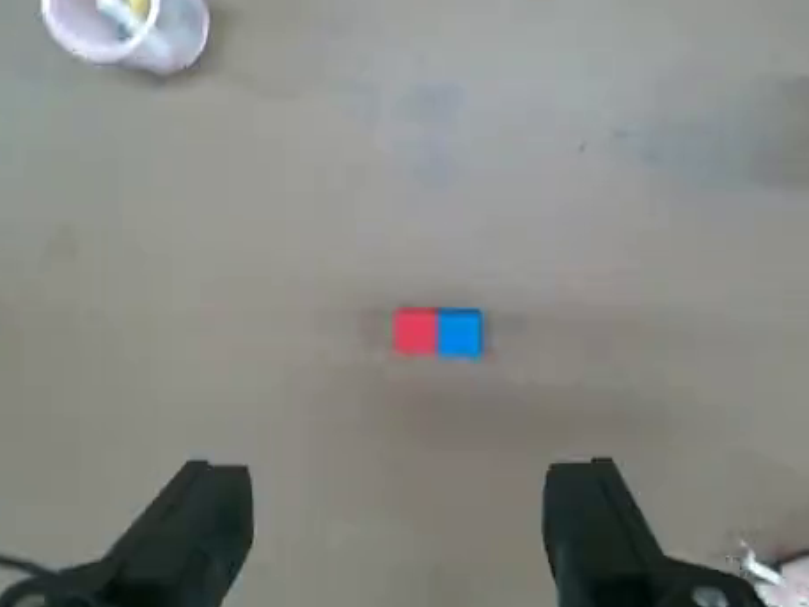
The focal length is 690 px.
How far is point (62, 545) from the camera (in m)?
0.657
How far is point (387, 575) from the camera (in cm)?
63.5
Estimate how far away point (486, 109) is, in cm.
58.2
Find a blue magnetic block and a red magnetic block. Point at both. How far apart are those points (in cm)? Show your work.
Blue magnetic block: at (460, 325), depth ≈ 56.8 cm
Red magnetic block: at (416, 325), depth ≈ 57.5 cm
Difference across the image ≈ 3.7 cm
Depth difference = 57.5 - 56.8 = 0.7 cm
Total distance = sqrt(difference across the image^2 + depth difference^2) = sqrt(3.7^2 + 0.7^2) = 3.8 cm
